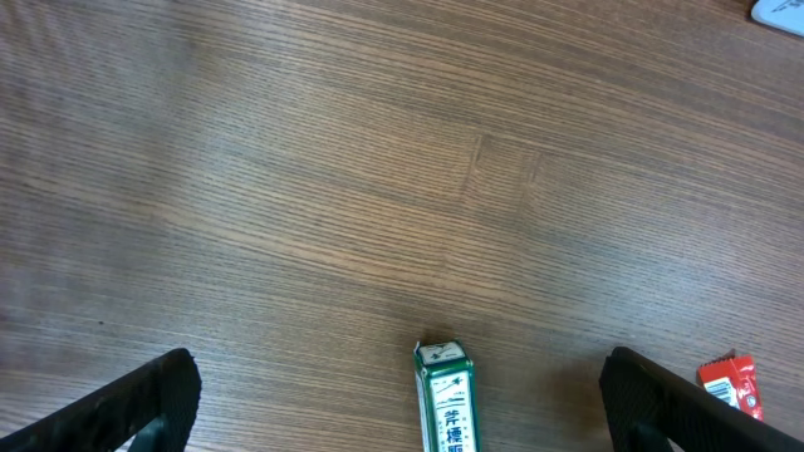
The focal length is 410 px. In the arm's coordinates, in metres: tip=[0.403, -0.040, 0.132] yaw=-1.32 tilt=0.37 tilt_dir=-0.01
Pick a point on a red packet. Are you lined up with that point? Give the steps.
Red packet: pixel (726, 376)
Where the gripper would land: (376, 261)
Offset right in the image: about 0.235 m
Offset up in the image: about -0.082 m
Image right, in the arm's axes = (cos(yaw), sin(yaw)) = (cos(-1.32), sin(-1.32)) = (0.248, -0.969)
Image up, in the arm's axes = (-sin(yaw), cos(yaw)) = (0.969, 0.248)
Move = offset right * image right + offset up * image up = 0.235 * (0.248, -0.969) + (-0.082) * (0.969, 0.248) = (-0.021, -0.248) m
Goal = tip + move = (0.403, -0.040) + (-0.021, -0.248) = (0.382, -0.288) m
Length of the move = sqrt((-0.021)^2 + (-0.248)^2) = 0.249 m
Lined up (within 0.02 m)? 0.249 >= 0.02, so no
